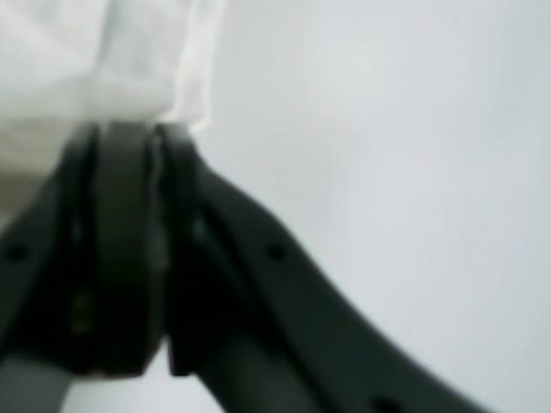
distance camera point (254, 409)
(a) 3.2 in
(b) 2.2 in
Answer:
(a)
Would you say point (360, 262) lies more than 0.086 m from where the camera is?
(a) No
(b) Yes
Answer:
(b)
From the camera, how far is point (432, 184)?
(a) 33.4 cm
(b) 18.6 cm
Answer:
(b)
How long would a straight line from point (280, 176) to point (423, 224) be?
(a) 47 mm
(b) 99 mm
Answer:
(a)
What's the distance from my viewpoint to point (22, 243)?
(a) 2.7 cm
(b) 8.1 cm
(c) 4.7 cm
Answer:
(b)
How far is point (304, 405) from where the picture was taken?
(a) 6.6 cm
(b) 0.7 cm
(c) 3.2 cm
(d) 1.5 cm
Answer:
(a)
